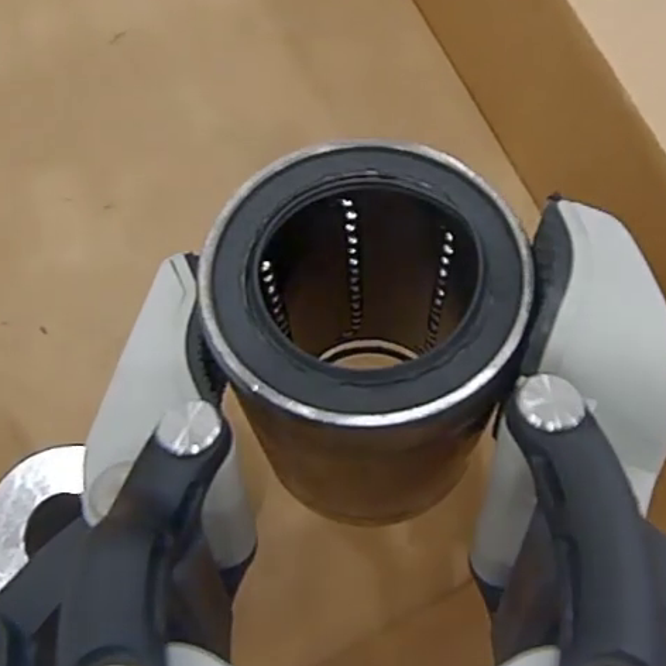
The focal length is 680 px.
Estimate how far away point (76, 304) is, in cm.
20.4
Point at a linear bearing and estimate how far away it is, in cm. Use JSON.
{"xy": [363, 415], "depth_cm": 9.5}
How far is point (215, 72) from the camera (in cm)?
21.9
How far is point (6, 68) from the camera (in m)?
0.218
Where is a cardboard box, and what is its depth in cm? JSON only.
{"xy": [81, 33], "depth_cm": 22.1}
